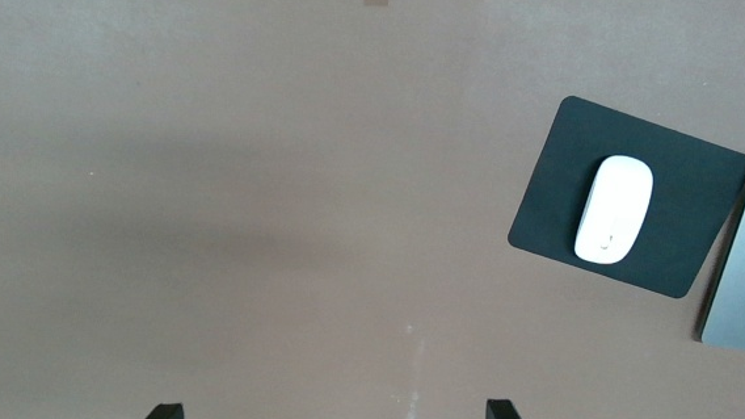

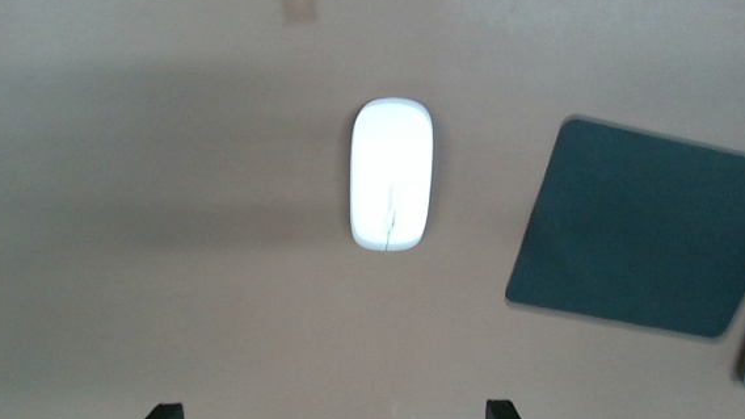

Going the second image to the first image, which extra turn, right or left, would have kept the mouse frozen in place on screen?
right
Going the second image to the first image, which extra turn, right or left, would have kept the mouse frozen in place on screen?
right
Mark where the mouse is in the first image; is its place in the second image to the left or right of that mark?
left
